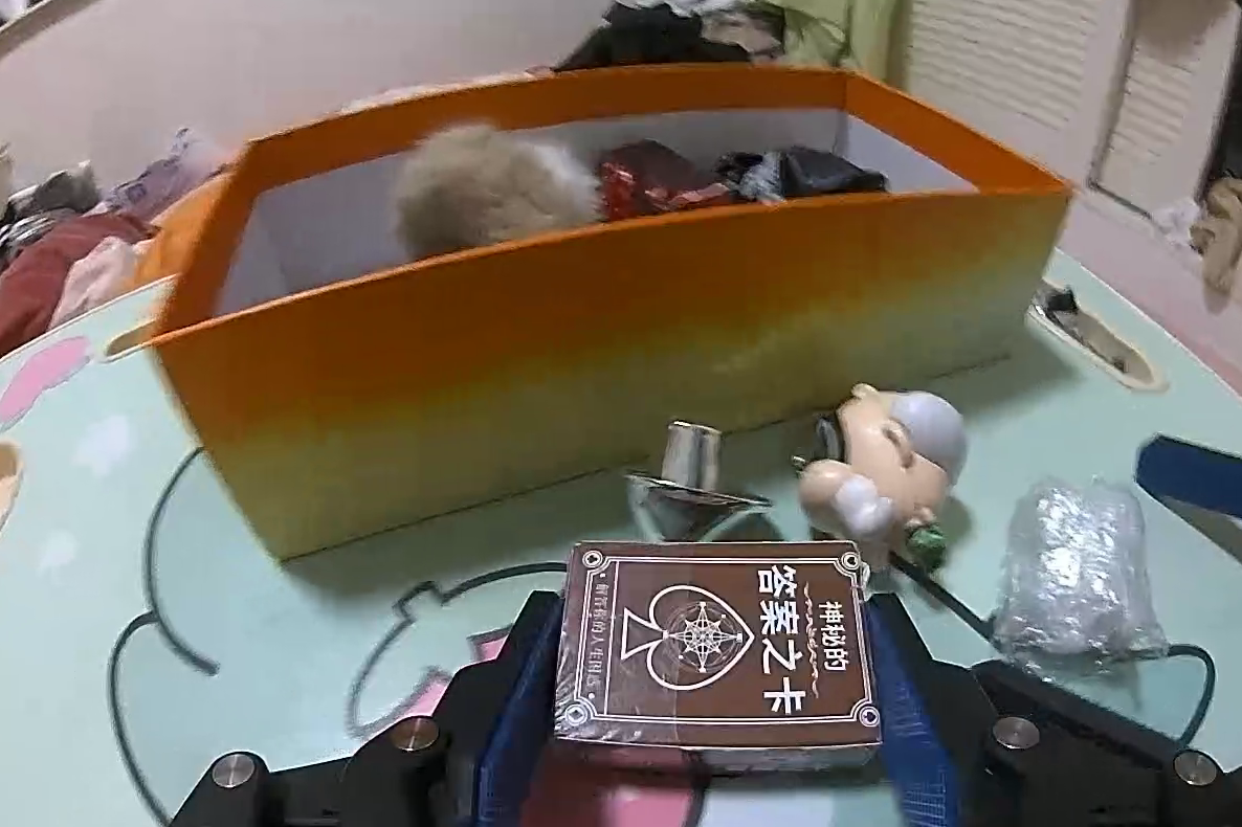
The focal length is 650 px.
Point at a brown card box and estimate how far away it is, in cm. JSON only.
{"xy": [714, 652], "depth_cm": 10.5}
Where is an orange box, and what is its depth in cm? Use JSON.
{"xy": [354, 388], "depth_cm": 11.0}
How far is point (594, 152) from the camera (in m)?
0.217
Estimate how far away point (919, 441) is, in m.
0.135
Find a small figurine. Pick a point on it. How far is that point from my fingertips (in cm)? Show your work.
Where the fingertips would meet: pixel (708, 615), depth ≈ 13.1 cm
Small figurine: pixel (889, 459), depth ≈ 13.5 cm
Ahead = object depth - fingertip depth = 13.5 - 13.1 = 0.4 cm
Right of the fingertips ≈ 3.9 cm
Down from the fingertips ≈ -3.2 cm
Straight-line distance = sqrt(ahead^2 + right^2 + down^2) = sqrt(0.4^2 + 3.9^2 + (-3.2)^2) = 5.1 cm
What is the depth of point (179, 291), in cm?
9.8
